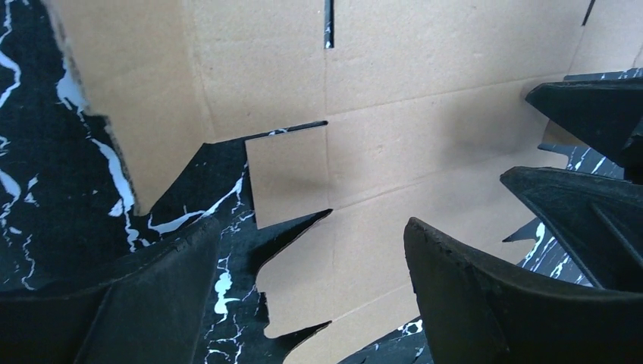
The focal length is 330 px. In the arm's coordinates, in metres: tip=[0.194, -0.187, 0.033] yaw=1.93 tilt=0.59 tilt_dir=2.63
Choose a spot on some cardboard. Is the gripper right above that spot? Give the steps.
Cardboard: pixel (202, 71)
Going straight down, the gripper lands at: (293, 204)
Error right in the image: about -0.034 m
Error up in the image: about 0.066 m
Image right, in the arm's axes = (cos(yaw), sin(yaw)) = (cos(1.93), sin(1.93)) = (-0.352, 0.936)
Image up, in the arm's axes = (-sin(yaw), cos(yaw)) = (-0.936, -0.352)
Move = error right * image right + error up * image up = -0.034 * (-0.352, 0.936) + 0.066 * (-0.936, -0.352) = (-0.050, -0.055) m
Goal = tip + move = (0.194, -0.187) + (-0.050, -0.055) = (0.144, -0.242) m
Distance to move = sqrt((-0.050)^2 + (-0.055)^2) = 0.074 m
Lined up (within 0.02 m)? 0.074 >= 0.02, so no
